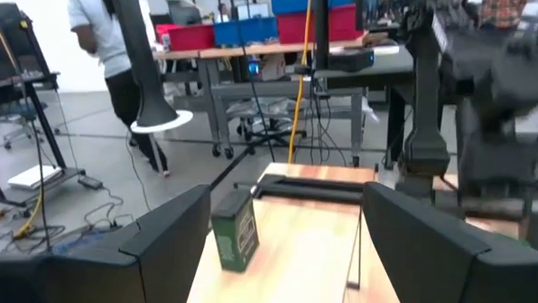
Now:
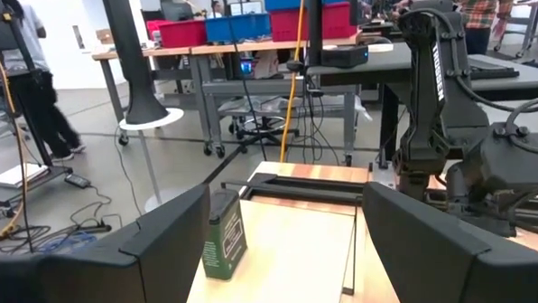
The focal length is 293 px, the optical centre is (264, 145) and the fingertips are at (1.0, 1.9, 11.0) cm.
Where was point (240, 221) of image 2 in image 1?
[252, 219]
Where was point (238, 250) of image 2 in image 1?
[251, 246]
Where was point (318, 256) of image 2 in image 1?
[324, 251]
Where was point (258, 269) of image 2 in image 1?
[270, 263]
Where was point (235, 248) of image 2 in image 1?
[248, 243]
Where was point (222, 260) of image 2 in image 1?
[237, 254]
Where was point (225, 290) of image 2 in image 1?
[239, 282]
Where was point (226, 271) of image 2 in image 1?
[240, 265]
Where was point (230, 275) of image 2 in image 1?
[244, 268]
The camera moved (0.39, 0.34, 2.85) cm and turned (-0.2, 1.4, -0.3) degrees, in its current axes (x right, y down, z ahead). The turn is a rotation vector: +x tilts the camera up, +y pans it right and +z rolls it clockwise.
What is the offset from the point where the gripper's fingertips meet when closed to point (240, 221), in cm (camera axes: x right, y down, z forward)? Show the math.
Match in image 1: (252, 219)
Lens distortion: small
Corrected for the turn = (252, 219) rotated by (0.2, -1.4, 0.3) degrees = (244, 218)
Parallax in x = 244 - 240 = 4 px, too small to triangulate
Depth ≈ 33.4 cm
Right of the camera = (x - centre x) · depth / focal length = (240 - 264) · 33.4 / 293 = -2.7 cm
Down from the camera = (y - centre y) · depth / focal length = (221 - 145) · 33.4 / 293 = 8.7 cm
From the fingertips = (right, down, depth) - fingertips = (-2.7, 8.7, 33.4) - (1.0, 1.9, 11.0) = (-3.7, 6.8, 22.4) cm
If I closed now, would that point be between the fingertips? no
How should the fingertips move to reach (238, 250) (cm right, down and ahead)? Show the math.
Match in image 1: (251, 246)
Lens distortion: small
Corrected for the turn = (251, 246) rotated by (0.2, -1.4, 0.3) degrees = (243, 245)
Parallax in x = 243 - 238 = 5 px, too small to triangulate
Depth ≈ 33.4 cm
Right of the camera = (x - centre x) · depth / focal length = (238 - 264) · 33.4 / 293 = -3.0 cm
Down from the camera = (y - centre y) · depth / focal length = (250 - 145) · 33.4 / 293 = 12.0 cm
From the fingertips = (right, down, depth) - fingertips = (-3.0, 12.0, 33.4) - (1.0, 1.9, 11.0) = (-4.0, 10.1, 22.4) cm
If I closed now, would that point be between the fingertips? no
